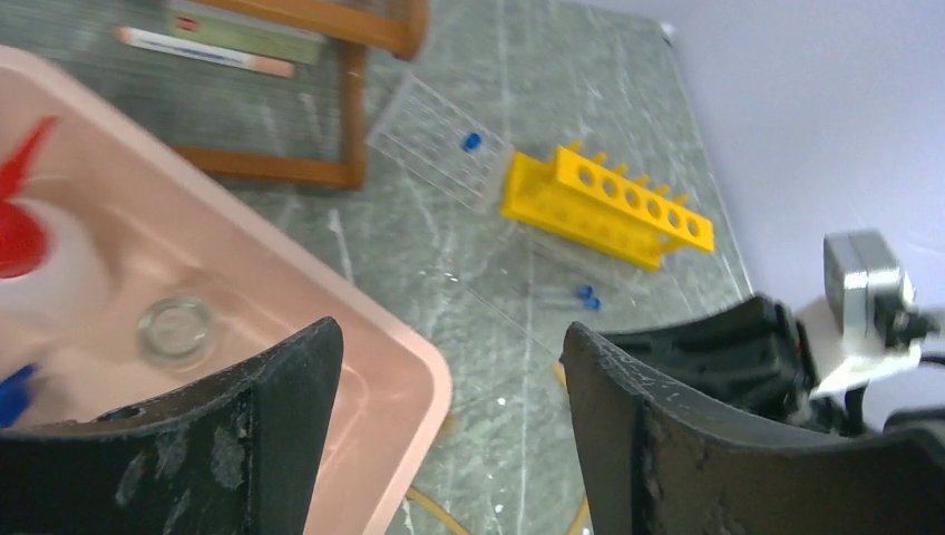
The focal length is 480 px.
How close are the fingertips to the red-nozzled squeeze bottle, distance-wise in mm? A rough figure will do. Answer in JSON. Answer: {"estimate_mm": 219}
